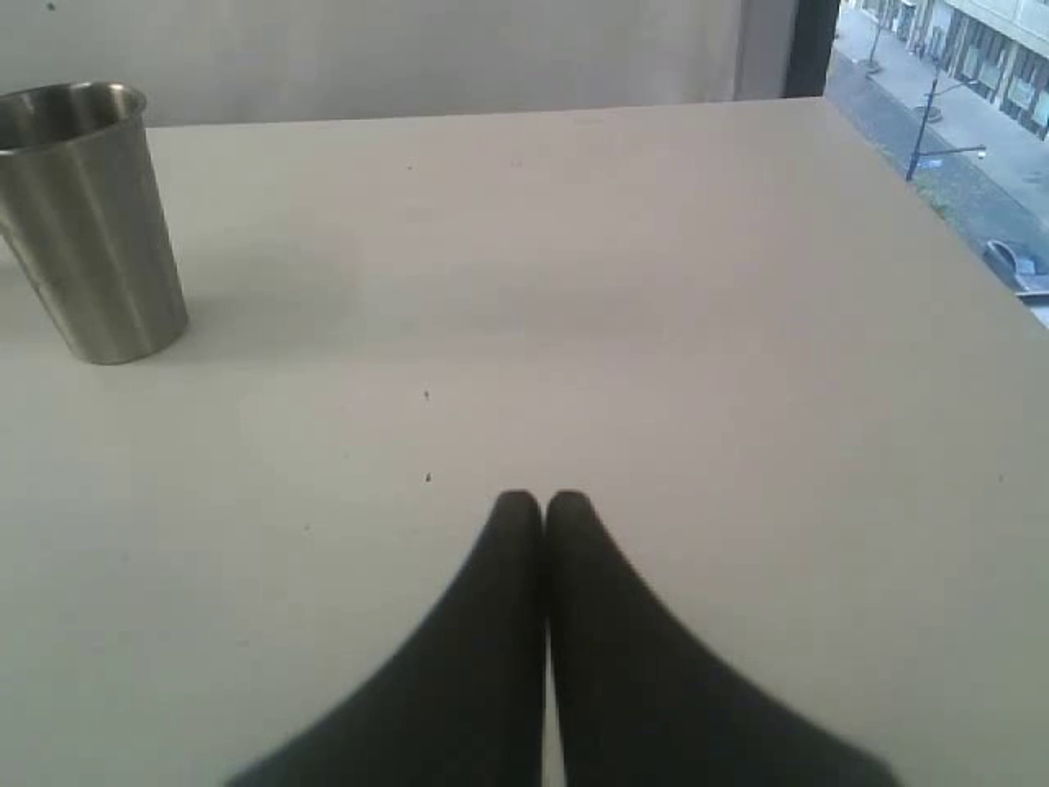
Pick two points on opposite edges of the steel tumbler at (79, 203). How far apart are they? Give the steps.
True size ≈ 14.5 cm
Opposite edges: (57, 86), (111, 363)
Apparent size = √((111 − 57)² + (363 − 86)²) = 282 px
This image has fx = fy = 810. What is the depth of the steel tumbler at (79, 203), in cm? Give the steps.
Depth = focal length × true size ÷ apparent size = 810 × 14.5 ÷ 282 = 41.6 cm
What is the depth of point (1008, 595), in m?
0.303
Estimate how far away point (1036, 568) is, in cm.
31.3
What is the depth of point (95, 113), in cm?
42.6
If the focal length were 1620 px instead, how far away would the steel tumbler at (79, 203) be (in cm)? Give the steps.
Depth = focal length × true size ÷ apparent size = 1620 × 14.5 ÷ 282 = 83.3 cm
